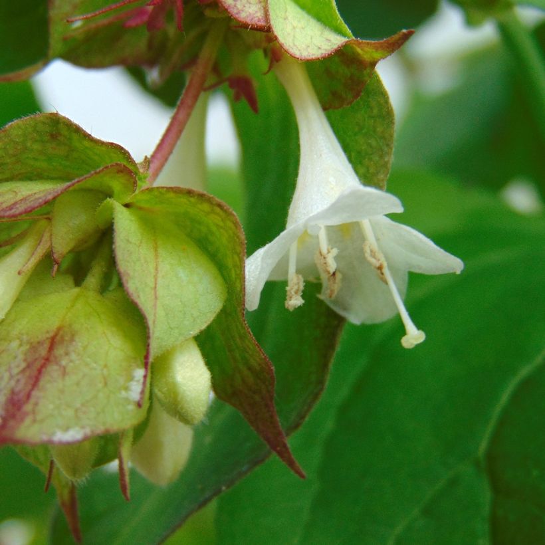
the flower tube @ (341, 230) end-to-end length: 2 centimeters.
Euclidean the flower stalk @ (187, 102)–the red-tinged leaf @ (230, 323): 2 centimeters.
